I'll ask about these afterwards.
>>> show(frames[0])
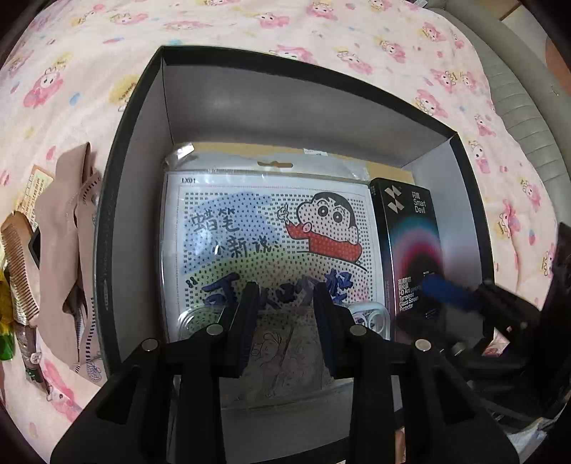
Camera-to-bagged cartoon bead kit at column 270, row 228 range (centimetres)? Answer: 15.1 centimeters.
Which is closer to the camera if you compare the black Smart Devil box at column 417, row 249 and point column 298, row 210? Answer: Point column 298, row 210.
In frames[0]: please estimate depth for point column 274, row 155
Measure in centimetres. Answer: 17.7 centimeters.
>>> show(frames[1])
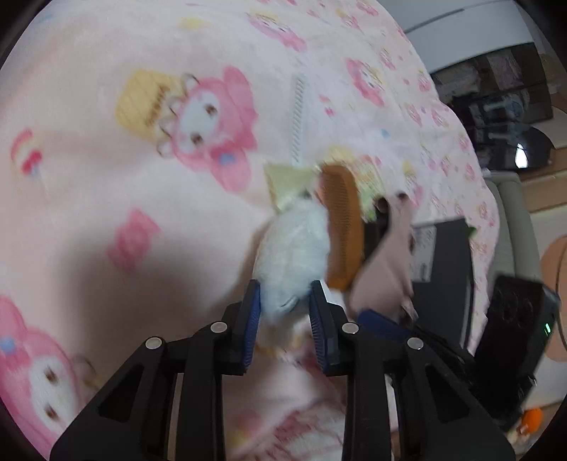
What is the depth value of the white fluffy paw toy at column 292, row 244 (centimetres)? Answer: 13.0 centimeters.
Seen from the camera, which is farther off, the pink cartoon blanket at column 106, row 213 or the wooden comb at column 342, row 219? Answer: The wooden comb.
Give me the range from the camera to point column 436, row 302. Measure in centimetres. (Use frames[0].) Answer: 19.3 centimeters.
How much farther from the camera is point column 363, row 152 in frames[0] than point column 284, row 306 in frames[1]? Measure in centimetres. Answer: 10.8 centimeters.
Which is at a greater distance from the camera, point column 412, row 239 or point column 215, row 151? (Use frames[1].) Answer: Point column 412, row 239.
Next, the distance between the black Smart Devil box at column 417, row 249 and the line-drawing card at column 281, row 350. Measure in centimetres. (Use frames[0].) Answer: 16.5 centimeters.
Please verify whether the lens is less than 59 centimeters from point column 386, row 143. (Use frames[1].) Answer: Yes.
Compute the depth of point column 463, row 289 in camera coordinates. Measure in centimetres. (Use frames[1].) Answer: 20.6 centimeters.
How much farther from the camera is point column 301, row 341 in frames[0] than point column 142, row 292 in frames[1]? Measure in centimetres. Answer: 4.6 centimeters.
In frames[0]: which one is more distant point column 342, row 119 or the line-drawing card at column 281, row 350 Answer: Point column 342, row 119.
